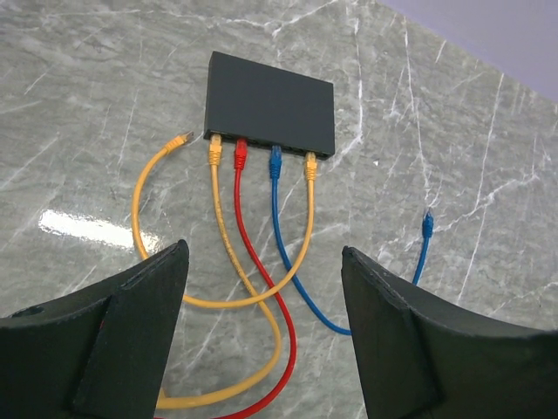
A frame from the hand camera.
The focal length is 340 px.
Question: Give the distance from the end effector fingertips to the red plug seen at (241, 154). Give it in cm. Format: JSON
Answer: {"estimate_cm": 24.8}

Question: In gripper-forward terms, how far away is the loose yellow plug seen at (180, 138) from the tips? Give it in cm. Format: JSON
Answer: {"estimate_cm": 20.3}

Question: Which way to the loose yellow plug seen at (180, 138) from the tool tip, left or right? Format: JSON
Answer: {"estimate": "left"}

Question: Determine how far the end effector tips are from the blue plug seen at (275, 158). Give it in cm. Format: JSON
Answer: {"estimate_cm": 26.0}

